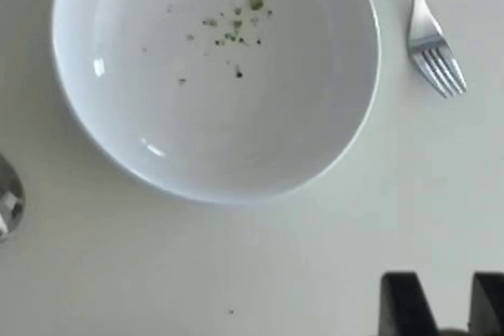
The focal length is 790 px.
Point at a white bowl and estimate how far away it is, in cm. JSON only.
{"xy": [219, 74], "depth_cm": 47.2}
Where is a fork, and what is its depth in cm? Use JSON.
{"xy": [430, 52], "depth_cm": 51.5}
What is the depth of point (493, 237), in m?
0.529
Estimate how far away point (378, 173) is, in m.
0.507
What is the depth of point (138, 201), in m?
0.465
